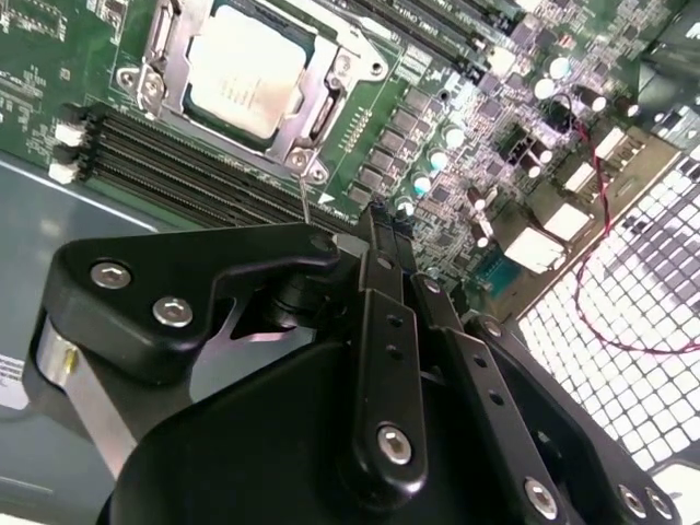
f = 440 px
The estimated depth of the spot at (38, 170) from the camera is 21 centimetres.
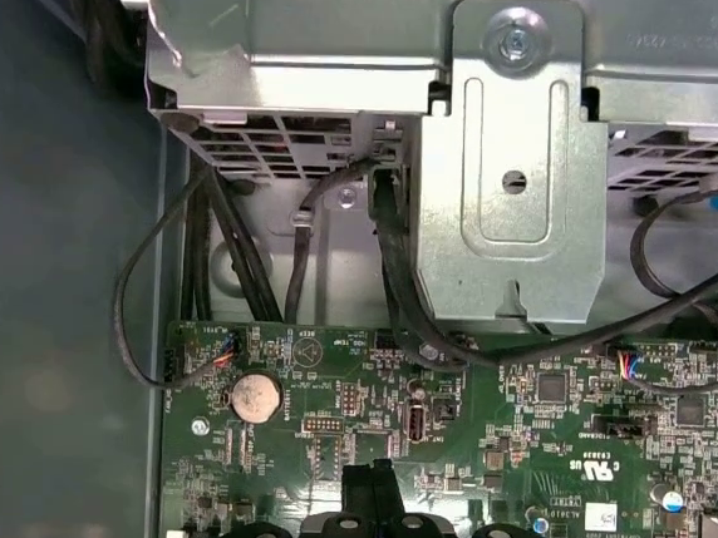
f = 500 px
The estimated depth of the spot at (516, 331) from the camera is 22 centimetres.
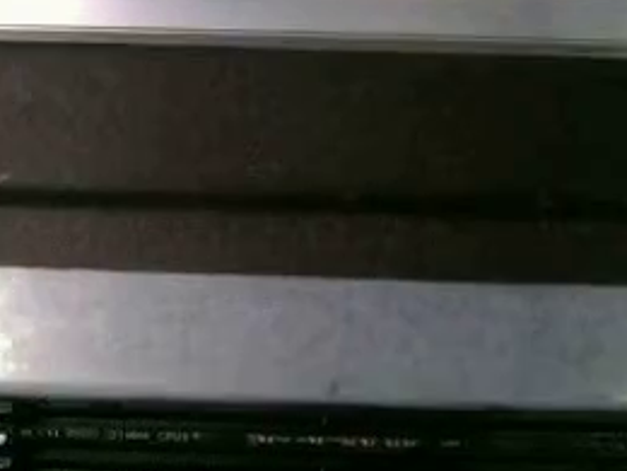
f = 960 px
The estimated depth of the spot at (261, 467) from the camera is 20 centimetres.
